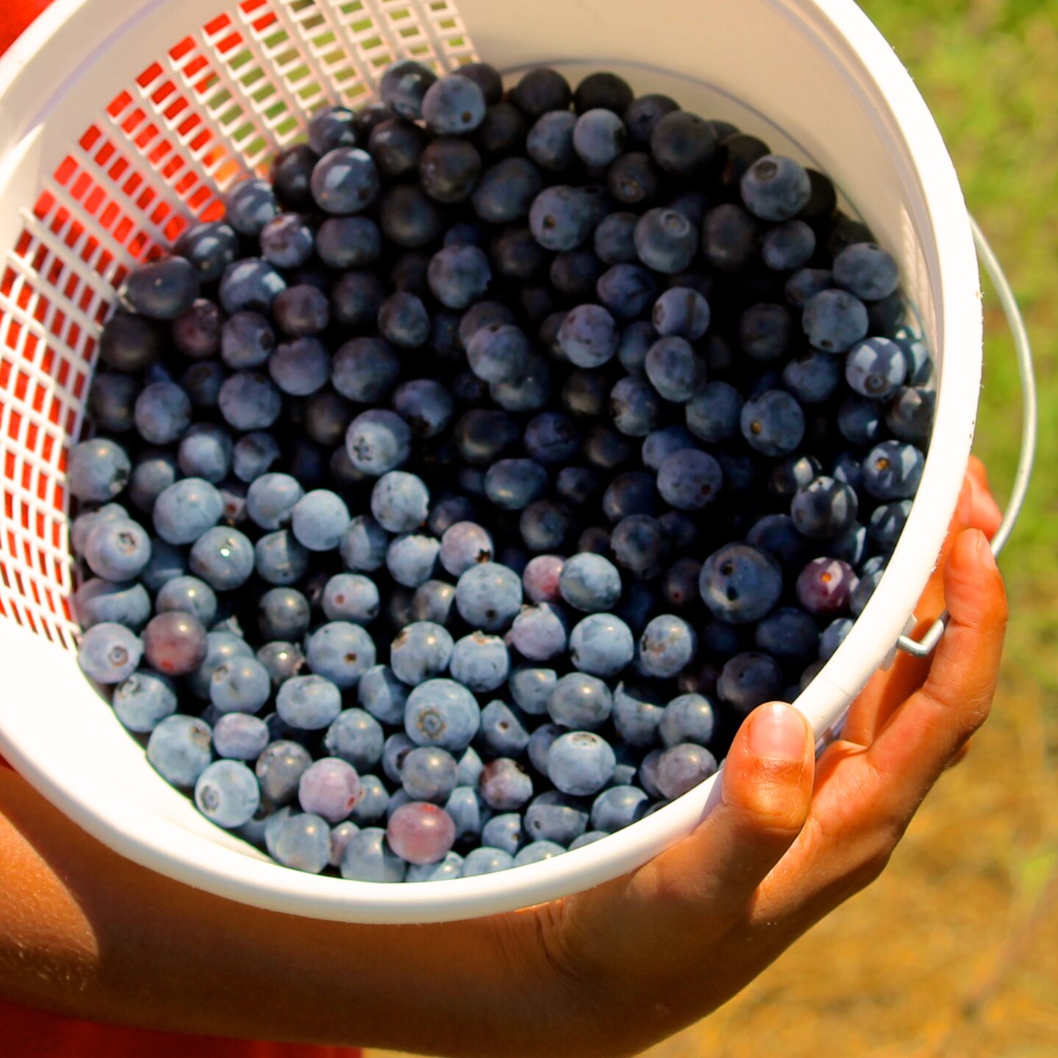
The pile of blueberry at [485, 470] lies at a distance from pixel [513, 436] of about 11 mm.
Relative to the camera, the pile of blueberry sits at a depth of 401 mm.
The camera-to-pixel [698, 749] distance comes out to 345 mm.
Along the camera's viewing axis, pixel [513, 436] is 396 mm out.
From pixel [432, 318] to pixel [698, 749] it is 112 mm.
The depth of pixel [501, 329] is 385 mm.
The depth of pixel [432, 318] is 401 mm.
